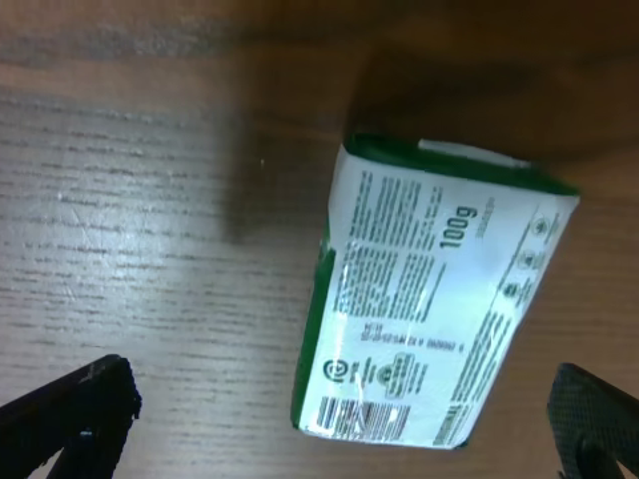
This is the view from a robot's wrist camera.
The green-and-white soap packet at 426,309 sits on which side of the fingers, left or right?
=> Right.
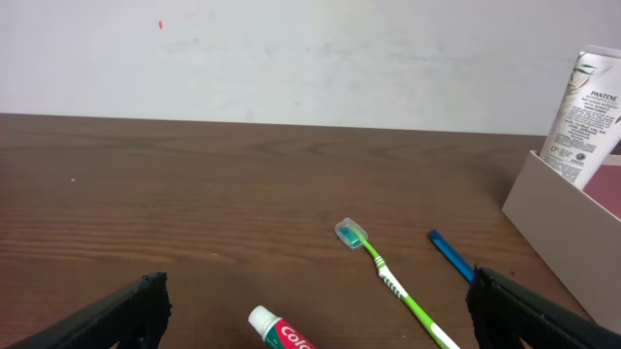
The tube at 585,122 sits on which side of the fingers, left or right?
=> Right.
